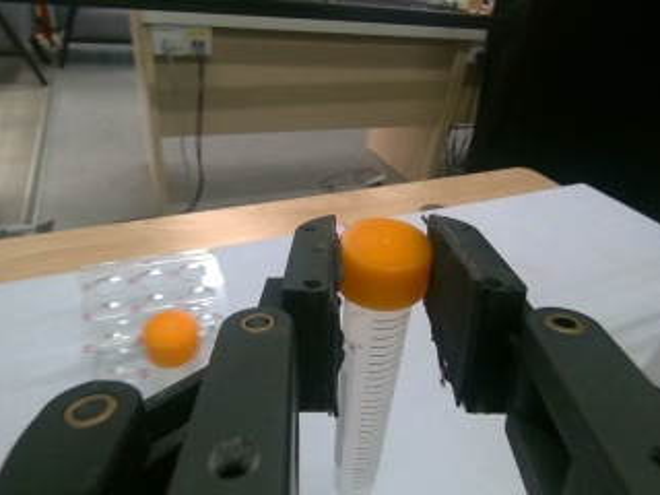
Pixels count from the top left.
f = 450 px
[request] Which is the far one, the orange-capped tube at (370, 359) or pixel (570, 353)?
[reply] the orange-capped tube at (370, 359)
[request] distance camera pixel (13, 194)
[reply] 1722 mm
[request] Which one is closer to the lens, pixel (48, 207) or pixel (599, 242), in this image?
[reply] pixel (599, 242)
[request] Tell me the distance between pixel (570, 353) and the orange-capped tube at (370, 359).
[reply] 51 mm
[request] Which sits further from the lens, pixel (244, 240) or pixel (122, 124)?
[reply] pixel (122, 124)
